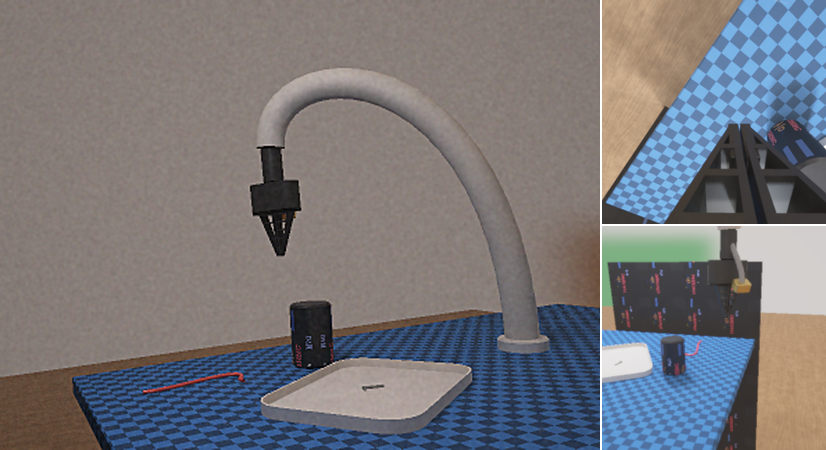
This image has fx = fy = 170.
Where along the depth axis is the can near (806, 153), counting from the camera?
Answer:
219 mm
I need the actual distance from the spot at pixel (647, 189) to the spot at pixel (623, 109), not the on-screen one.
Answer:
947 mm
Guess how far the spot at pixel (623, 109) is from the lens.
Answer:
1178 mm
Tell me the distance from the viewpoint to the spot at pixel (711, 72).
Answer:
268 mm
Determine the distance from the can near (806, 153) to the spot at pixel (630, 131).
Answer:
1272 mm
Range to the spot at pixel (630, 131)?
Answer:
1254 mm
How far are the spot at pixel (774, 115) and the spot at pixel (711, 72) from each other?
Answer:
138 mm
